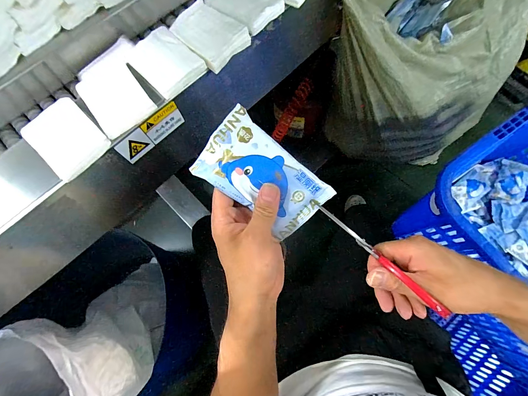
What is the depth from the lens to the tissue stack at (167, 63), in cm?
36.7
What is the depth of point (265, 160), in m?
0.28
